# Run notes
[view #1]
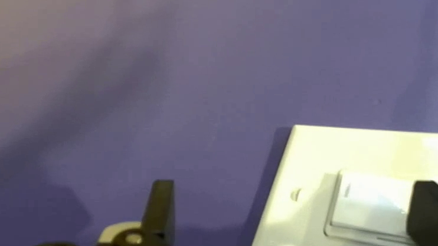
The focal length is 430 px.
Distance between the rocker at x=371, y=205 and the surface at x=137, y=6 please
29.0 cm.
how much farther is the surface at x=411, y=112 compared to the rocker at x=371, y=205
3.3 cm.
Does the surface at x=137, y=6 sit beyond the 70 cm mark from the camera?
Nope.
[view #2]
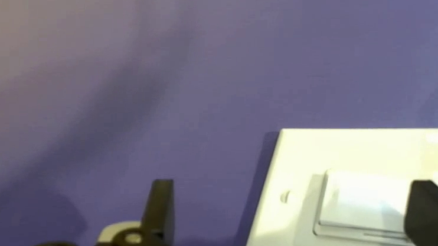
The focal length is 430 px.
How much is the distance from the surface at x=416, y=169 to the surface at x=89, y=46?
31.2 cm.
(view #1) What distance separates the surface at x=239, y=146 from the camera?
22.9 cm.
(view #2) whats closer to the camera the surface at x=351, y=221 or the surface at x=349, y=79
The surface at x=351, y=221.
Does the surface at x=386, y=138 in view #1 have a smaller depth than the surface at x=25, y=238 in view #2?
Yep.
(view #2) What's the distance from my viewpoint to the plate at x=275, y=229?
18.6 cm.
